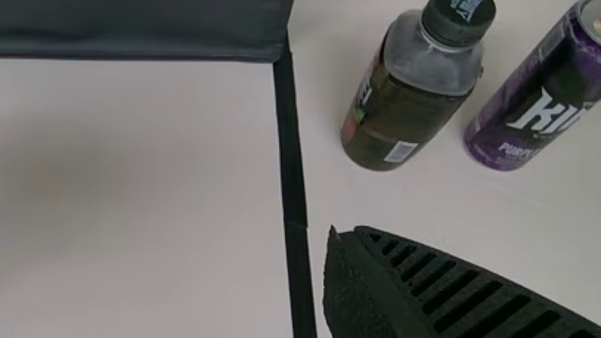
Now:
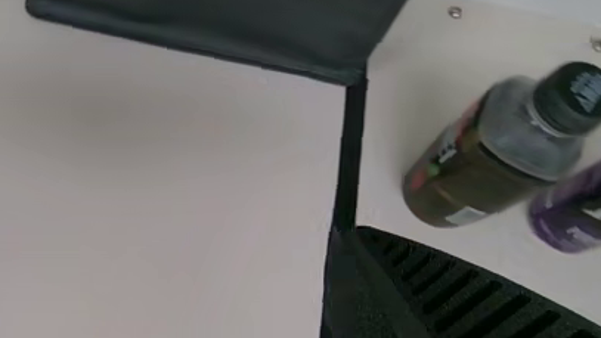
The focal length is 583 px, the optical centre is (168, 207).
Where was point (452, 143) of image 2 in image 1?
[368, 84]
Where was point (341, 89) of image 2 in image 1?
[269, 66]
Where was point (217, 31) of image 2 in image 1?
[142, 35]
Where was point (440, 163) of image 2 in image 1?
[363, 105]
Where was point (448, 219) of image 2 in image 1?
[386, 159]
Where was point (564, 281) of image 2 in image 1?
[511, 197]
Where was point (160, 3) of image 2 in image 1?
[84, 19]
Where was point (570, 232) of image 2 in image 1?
[502, 149]
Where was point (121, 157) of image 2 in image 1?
[75, 164]
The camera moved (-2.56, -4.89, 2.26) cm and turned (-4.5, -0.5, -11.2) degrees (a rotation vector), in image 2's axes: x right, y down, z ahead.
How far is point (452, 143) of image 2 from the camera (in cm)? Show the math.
Match in image 1: (368, 84)
Lens distortion: small
Without the rotation = (368, 84) rotated by (4.5, 0.5, 11.2) degrees = (402, 78)
Disparity in y = 78 - 143 = -65 px
Pixels from centre = 78 - 207 = -129 px
Depth = (focal length · move down - pixels from centre · move ahead) / disparity = (583 · (-4.89) - (-129) · 2.26) / (-65) = (-2850.87 - (-291.54)) / (-65) = -2559.33 / (-65) = 39.4 cm
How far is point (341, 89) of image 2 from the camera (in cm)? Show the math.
Match in image 1: (269, 66)
Lens distortion: small
Without the rotation = (269, 66) rotated by (4.5, 0.5, 11.2) degrees = (307, 40)
Disparity in y = 40 - 89 = -49 px
Pixels from centre = 40 - 207 = -167 px
Depth = (focal length · move down - pixels from centre · move ahead) / disparity = (583 · (-4.89) - (-167) · 2.26) / (-49) = (-2850.87 - (-377.42)) / (-49) = -2473.45 / (-49) = 50.5 cm
